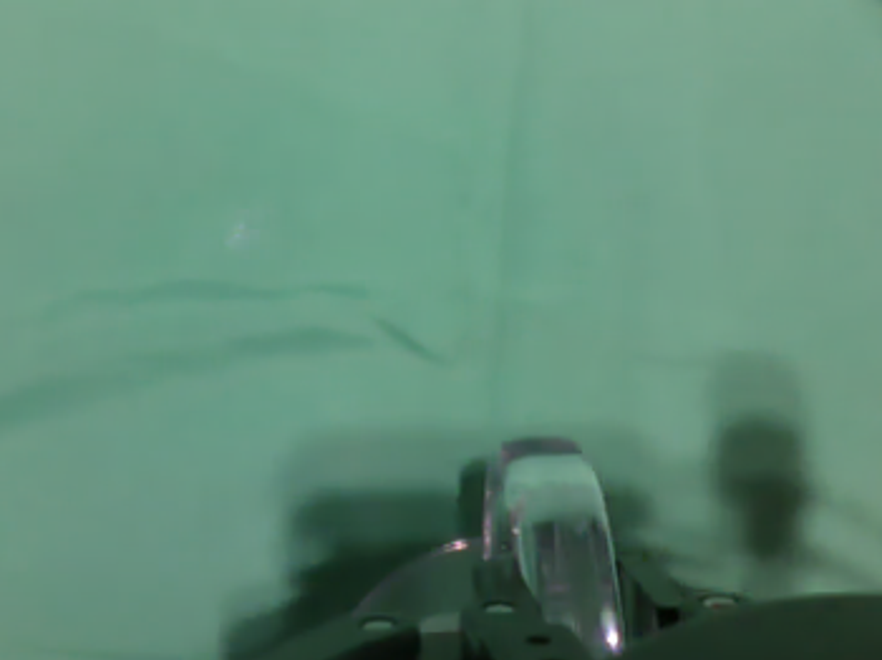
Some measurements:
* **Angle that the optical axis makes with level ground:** 81°
